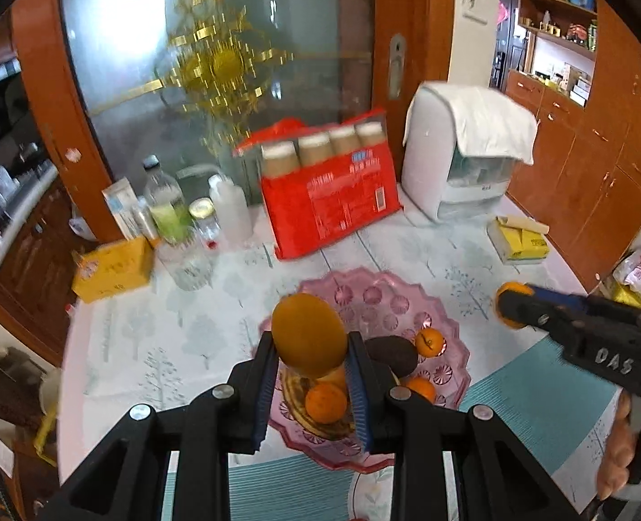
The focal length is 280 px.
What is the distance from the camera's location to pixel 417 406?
0.070 m

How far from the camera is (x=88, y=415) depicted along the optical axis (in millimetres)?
282

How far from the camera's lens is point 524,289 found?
156 millimetres

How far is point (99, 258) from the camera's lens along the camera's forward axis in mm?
455

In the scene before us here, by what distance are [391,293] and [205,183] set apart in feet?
1.423

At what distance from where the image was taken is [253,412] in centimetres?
7.1

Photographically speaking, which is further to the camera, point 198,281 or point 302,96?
point 302,96

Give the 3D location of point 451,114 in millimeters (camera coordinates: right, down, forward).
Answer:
(225, -248, 387)

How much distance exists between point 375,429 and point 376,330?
0.346 metres

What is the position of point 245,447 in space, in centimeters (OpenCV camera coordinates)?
(-2.0, 5.2, 6.3)

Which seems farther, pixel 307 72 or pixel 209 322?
pixel 307 72

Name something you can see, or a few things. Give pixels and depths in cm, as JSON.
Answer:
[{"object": "dark brown avocado-like fruit", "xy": [390, 356], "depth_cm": 33.0}]

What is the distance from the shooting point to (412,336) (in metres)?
0.378

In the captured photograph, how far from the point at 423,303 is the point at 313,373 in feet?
1.017

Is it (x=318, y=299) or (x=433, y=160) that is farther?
(x=433, y=160)

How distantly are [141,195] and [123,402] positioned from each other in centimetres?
44.1

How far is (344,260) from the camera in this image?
51.2cm

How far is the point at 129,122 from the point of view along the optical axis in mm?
411
